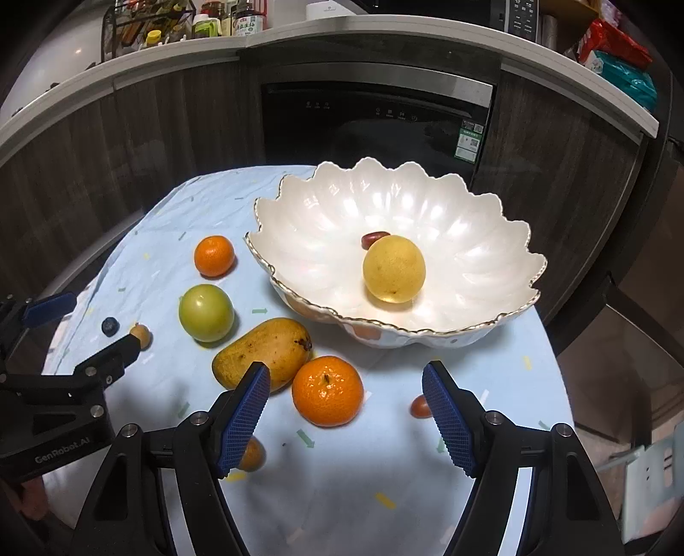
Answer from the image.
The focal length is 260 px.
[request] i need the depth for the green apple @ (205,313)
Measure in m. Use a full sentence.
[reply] The green apple @ (205,313) has a depth from the camera of 0.18 metres.
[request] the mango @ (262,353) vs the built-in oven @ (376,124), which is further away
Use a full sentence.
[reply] Comparing the mango @ (262,353) with the built-in oven @ (376,124), the object at greater depth is the built-in oven.
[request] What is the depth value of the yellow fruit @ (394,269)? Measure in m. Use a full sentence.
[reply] The image puts the yellow fruit @ (394,269) at a depth of 0.20 metres.
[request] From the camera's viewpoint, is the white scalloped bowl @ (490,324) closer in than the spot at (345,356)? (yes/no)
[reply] Yes
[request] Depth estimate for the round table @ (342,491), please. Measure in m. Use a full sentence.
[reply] The round table @ (342,491) is at a depth of 0.13 metres.
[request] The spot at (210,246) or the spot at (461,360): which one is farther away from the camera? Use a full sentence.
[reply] Of the spot at (210,246) and the spot at (461,360), the more distant from the viewpoint is the spot at (210,246).
